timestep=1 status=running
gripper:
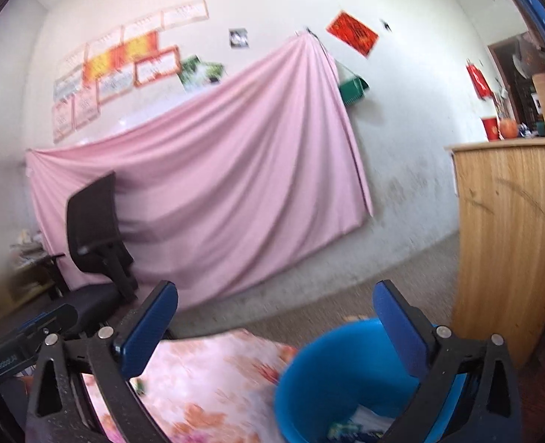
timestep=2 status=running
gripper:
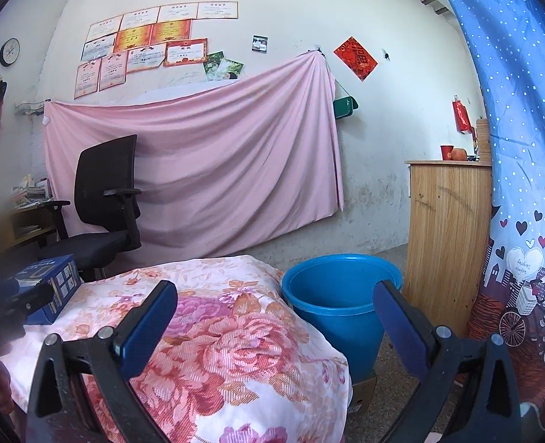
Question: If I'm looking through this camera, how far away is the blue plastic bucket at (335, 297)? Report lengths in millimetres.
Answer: 587mm

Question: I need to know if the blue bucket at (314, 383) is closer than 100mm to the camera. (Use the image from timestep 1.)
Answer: no

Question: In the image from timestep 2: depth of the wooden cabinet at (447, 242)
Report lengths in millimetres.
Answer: 651mm

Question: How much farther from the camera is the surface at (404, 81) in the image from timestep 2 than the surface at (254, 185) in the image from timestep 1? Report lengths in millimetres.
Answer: 465mm

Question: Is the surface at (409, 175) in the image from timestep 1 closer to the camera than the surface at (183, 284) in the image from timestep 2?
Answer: no

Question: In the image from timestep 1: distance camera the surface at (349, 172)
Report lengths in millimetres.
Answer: 1090mm

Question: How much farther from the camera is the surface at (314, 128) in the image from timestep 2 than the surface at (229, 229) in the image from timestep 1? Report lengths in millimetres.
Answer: 245mm

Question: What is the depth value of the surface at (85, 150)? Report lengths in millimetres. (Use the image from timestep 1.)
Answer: 847mm

